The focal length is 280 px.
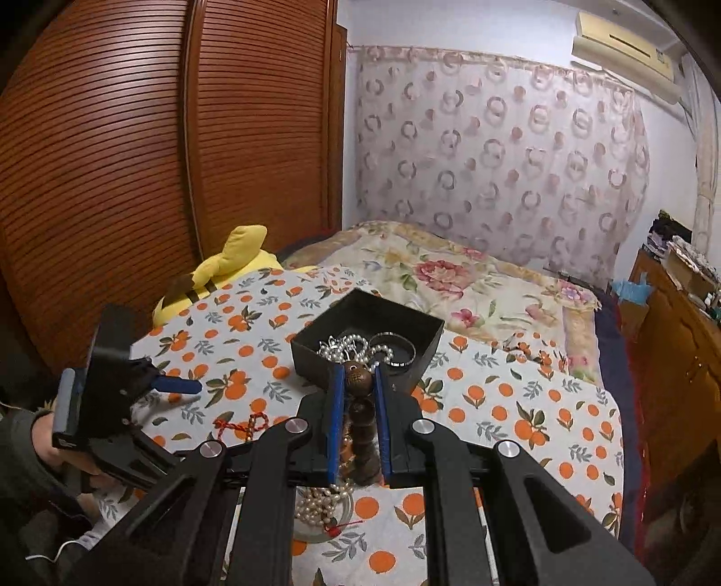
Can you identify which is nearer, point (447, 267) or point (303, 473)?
point (303, 473)

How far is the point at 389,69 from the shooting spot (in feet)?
5.135

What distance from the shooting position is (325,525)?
175 mm

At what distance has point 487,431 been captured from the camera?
252 millimetres

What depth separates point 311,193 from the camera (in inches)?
48.68

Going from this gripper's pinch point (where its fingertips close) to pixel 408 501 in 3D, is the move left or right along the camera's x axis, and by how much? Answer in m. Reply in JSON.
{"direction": "right", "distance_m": 0.042}

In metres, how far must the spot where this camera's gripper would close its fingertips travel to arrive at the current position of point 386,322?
0.235

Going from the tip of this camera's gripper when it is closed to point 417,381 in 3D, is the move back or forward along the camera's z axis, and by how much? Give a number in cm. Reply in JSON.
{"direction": "forward", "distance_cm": 16.9}

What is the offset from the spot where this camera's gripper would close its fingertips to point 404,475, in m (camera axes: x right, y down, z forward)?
(0.012, 0.011, -0.064)

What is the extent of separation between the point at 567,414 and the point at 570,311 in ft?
3.027

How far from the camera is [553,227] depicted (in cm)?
156.9

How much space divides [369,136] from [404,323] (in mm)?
2120

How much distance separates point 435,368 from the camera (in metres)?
0.331

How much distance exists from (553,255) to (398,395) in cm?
213.5

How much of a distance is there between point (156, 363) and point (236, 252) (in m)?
0.392

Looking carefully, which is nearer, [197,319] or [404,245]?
[197,319]

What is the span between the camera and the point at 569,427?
23.9 cm

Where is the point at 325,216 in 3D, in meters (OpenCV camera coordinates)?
(-0.177, -0.458, 1.396)

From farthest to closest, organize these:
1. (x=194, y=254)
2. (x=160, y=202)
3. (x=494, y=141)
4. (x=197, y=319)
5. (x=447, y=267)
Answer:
(x=494, y=141), (x=447, y=267), (x=194, y=254), (x=160, y=202), (x=197, y=319)

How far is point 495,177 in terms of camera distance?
5.411 ft

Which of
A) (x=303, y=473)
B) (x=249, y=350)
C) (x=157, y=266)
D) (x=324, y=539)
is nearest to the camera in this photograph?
(x=303, y=473)

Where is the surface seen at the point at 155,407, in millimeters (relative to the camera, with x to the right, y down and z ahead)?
(-246, 124, 252)

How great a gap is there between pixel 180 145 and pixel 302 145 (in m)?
0.573

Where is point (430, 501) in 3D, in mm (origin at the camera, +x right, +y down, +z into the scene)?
(18, 49, 55)

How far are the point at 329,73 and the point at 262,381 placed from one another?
1345mm

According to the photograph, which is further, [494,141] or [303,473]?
[494,141]

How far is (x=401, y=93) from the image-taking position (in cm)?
164.7
